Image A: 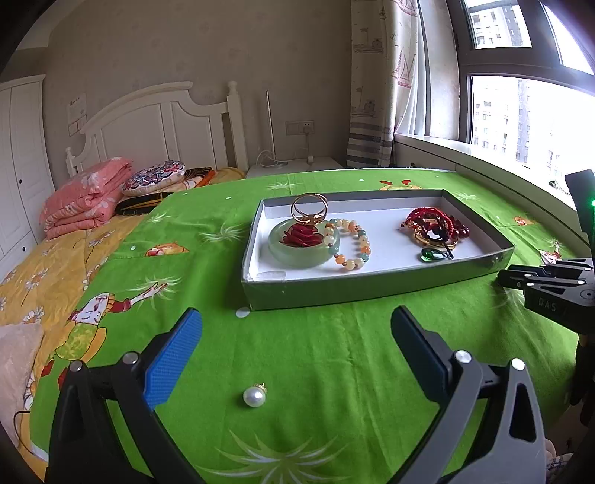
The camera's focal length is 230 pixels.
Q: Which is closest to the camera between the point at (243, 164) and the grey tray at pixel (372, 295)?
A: The grey tray at pixel (372, 295)
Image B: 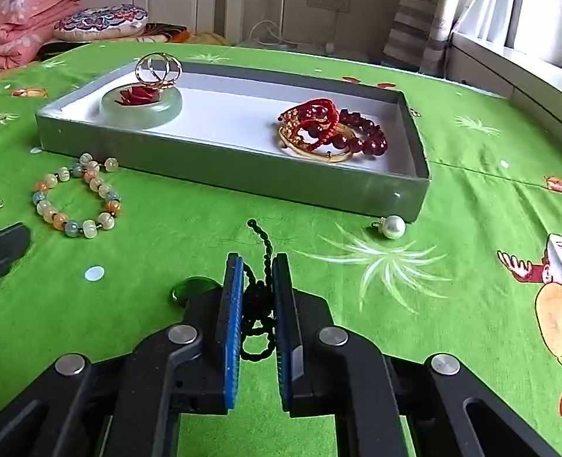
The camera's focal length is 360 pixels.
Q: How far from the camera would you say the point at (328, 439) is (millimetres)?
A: Roughly 118 millimeters
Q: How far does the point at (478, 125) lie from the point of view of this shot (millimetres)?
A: Roughly 376 millimeters
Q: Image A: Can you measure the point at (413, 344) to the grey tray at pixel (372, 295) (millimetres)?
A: Roughly 105 millimeters
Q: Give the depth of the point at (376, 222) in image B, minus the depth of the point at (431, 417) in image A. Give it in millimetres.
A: 126 millimeters
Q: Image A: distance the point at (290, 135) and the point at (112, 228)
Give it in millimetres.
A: Roughly 1128 millimeters
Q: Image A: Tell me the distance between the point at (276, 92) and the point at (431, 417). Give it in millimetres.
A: Roughly 1489 millimeters
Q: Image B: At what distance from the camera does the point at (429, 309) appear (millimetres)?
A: Roughly 170 millimeters
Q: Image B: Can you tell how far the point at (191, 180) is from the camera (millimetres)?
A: Roughly 233 millimeters
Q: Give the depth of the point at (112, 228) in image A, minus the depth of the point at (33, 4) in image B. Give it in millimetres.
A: -177 millimeters
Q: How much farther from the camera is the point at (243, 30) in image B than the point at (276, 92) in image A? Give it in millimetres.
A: 183 millimeters
